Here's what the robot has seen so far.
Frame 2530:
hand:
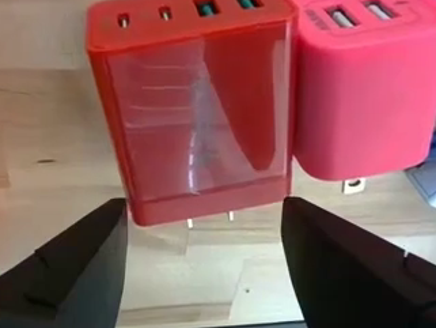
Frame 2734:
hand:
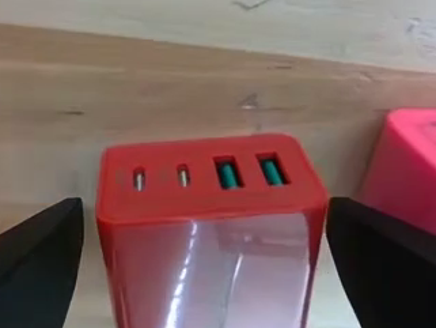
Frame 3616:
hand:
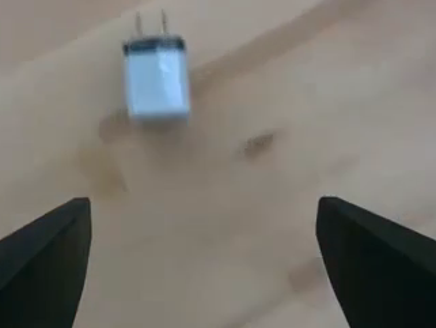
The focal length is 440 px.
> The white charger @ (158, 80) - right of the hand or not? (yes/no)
No.
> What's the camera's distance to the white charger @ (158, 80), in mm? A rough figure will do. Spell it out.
One hundred eighty-nine millimetres.
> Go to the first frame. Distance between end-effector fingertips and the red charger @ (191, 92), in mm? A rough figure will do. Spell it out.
Thirty-two millimetres.
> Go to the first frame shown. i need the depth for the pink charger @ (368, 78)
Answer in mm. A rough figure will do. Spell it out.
Ninety-two millimetres.
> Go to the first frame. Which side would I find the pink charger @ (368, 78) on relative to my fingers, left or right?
Right.
